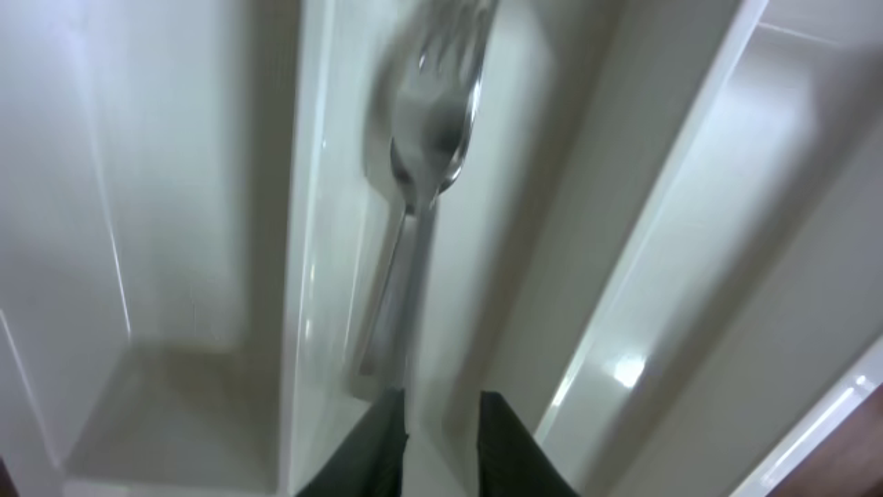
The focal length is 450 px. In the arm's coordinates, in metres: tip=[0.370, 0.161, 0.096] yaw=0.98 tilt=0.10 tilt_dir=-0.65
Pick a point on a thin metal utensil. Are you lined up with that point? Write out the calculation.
Thin metal utensil: pixel (439, 90)
Going straight down, the gripper lands at: (440, 209)
Offset right in the picture ≈ -0.002 m
Offset up in the picture ≈ 0.047 m
Picture right, in the arm's axes = (cos(yaw), sin(yaw)) = (cos(0.98), sin(0.98)) = (0.557, 0.830)
Picture up, in the arm's axes = (-sin(yaw), cos(yaw)) = (-0.830, 0.557)
Move = offset right × picture right + offset up × picture up = -0.002 × (0.557, 0.830) + 0.047 × (-0.830, 0.557) = (-0.040, 0.025) m
Goal = tip + move = (0.370, 0.161) + (-0.040, 0.025) = (0.330, 0.186) m
Distance to move = √((-0.040)² + 0.025²) = 0.047 m
Lined up (within 0.02 m)? 0.047 ≥ 0.02, so no
